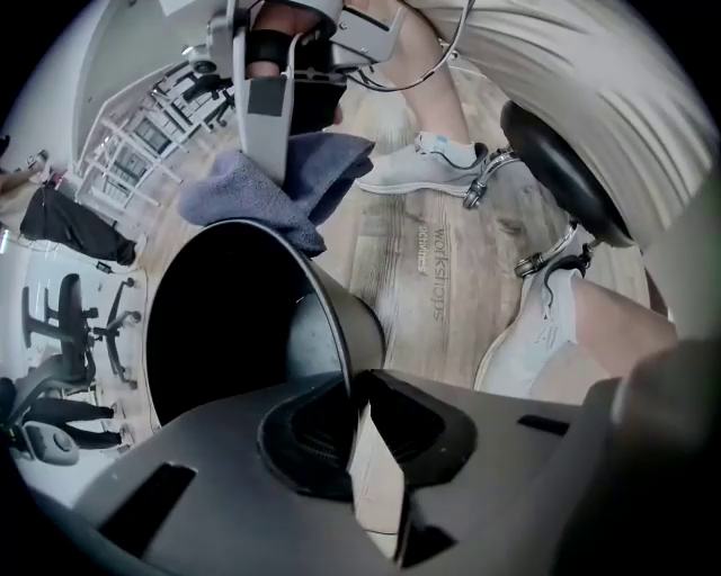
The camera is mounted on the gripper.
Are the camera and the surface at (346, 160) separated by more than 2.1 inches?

yep

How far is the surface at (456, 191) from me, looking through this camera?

approx. 12.9 inches

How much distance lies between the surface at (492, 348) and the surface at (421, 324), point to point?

approx. 5.4 inches

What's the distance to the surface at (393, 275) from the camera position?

approx. 12.9 inches

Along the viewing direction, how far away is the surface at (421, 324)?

approx. 11.7 inches

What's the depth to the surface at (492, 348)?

approx. 9.8 inches

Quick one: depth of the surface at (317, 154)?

approx. 4.4 inches

